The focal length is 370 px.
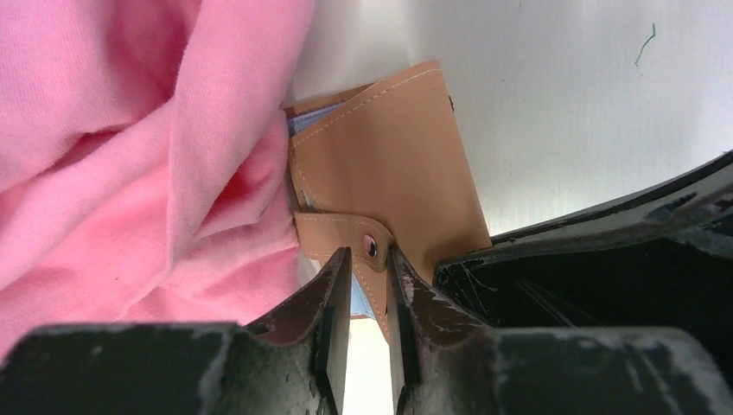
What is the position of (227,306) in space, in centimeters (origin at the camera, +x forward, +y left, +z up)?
(15.6, 6.1, -4.1)

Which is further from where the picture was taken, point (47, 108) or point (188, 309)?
point (188, 309)

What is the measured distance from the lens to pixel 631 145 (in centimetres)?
16.9

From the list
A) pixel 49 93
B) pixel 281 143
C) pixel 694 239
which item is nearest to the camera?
pixel 694 239

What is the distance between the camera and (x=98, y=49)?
0.307 ft

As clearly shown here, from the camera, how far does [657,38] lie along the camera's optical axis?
0.157m

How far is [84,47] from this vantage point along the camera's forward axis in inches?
3.61

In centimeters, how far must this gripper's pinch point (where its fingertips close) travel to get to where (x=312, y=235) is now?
2.6

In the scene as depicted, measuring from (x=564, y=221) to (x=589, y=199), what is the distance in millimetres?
86

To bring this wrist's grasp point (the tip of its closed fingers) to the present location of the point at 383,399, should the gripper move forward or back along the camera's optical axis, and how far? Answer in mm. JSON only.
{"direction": "forward", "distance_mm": 54}

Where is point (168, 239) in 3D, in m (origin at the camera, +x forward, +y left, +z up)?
(0.113, 0.062, -0.009)

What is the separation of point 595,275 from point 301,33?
97mm

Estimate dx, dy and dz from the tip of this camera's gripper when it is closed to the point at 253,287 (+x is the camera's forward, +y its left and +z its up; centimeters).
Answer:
(1.1, 4.9, -1.5)

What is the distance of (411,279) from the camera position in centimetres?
10.8

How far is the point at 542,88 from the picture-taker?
0.526ft

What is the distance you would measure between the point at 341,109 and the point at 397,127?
0.022 metres

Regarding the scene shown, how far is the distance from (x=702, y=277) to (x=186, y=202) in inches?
4.84

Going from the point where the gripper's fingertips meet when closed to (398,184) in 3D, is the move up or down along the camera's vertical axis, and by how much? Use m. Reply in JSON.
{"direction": "up", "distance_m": 0.027}

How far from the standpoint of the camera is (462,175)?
0.415 feet

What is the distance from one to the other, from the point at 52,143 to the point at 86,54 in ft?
0.086

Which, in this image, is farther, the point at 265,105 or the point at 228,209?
the point at 228,209

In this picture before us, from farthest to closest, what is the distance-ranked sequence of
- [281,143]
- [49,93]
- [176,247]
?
[281,143] → [176,247] → [49,93]

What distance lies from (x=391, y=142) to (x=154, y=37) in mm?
81

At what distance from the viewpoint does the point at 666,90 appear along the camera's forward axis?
16.3 cm

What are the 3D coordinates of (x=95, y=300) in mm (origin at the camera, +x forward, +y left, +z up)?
(157, 118, -39)

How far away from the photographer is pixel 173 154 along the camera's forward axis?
0.339 feet
